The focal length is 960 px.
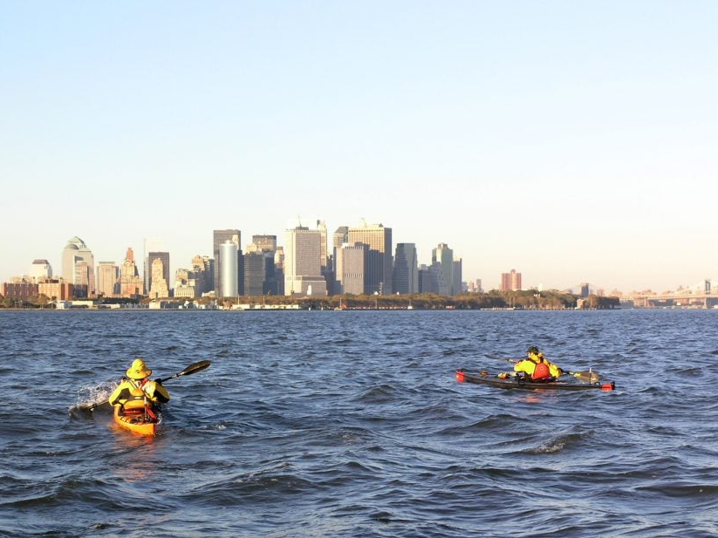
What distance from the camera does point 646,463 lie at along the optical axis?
2088 cm

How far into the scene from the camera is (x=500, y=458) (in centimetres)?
2184

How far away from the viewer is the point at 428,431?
86.1ft

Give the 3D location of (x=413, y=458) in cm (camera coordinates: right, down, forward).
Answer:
(126, 434, 2188)

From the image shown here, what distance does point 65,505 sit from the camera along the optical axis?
17409 mm

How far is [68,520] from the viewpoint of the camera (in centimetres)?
1638

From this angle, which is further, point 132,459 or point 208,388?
point 208,388

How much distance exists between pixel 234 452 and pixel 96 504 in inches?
217

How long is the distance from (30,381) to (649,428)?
26517mm

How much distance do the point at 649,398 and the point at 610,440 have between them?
11081mm

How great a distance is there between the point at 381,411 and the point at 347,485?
1190 cm

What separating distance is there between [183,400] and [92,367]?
667 inches

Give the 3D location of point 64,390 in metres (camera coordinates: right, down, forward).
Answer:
(-11.45, 4.72, 37.17)

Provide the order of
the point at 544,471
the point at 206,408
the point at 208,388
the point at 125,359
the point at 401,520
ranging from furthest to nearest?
the point at 125,359
the point at 208,388
the point at 206,408
the point at 544,471
the point at 401,520

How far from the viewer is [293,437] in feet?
82.1

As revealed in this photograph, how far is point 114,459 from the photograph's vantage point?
2189 cm

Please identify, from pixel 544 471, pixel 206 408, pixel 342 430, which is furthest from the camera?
pixel 206 408

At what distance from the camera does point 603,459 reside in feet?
70.3

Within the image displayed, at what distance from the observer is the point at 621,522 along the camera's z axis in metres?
15.7

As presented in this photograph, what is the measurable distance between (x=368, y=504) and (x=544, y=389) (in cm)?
2083

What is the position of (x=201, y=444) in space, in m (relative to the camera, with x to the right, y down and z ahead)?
(-3.95, 4.41, 23.99)

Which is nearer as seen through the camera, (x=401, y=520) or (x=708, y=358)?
(x=401, y=520)

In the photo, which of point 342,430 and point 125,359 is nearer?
point 342,430
